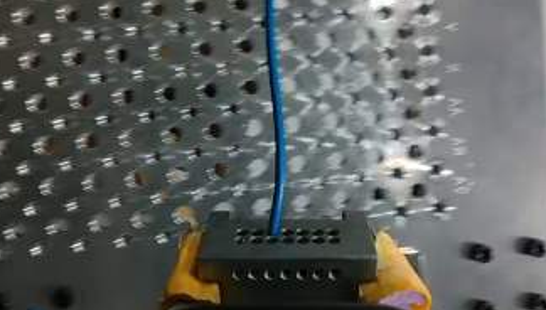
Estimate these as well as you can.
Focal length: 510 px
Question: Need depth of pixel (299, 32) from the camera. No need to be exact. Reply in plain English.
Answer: 25 centimeters.

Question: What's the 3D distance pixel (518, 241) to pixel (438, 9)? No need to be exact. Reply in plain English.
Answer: Somewhere around 13 centimeters.

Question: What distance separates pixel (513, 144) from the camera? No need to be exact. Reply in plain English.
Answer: I'd estimate 26 centimeters.

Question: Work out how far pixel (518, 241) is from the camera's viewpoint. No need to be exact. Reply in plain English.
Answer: Close to 26 centimeters.

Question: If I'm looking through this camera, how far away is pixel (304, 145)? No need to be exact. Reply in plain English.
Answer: It's about 25 centimeters away.

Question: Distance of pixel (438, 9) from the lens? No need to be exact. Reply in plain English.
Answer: I'd estimate 26 centimeters.

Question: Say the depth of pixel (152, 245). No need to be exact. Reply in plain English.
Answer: 25 centimeters or so.

